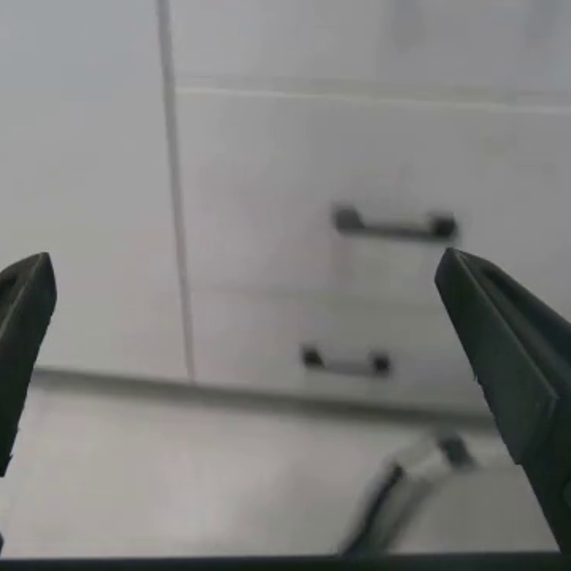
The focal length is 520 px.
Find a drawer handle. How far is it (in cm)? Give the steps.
Pixel: (440, 229)
Edges: (334, 219), (457, 229)
Size in the image = √((457 − 334)² + (229 − 219)²) = 123 px
Actual size ≈ 9.4 cm
Distance = focal length × actual size ÷ size in the image = 520 × 9.4 ÷ 123 = 39.7 cm
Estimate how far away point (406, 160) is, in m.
0.37
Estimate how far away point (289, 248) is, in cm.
45.0
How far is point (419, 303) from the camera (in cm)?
47.0
